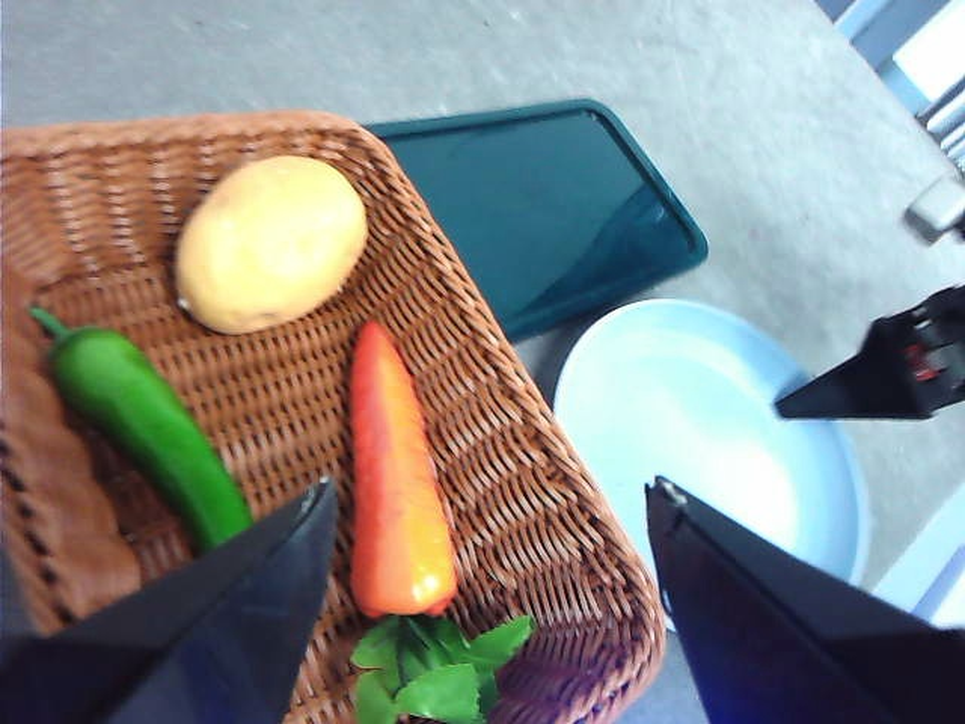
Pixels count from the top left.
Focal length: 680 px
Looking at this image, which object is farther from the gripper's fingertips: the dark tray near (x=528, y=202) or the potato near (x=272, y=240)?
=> The dark tray
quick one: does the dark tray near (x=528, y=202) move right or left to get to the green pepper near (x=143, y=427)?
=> Left
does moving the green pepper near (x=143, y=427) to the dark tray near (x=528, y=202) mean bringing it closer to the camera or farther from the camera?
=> Farther
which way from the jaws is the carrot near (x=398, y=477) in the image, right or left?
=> Left
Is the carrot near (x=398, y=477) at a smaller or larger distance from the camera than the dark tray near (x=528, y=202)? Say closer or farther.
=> Closer
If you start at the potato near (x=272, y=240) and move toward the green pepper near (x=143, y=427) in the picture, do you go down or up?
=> Down
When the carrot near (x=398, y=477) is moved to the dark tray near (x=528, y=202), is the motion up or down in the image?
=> Up
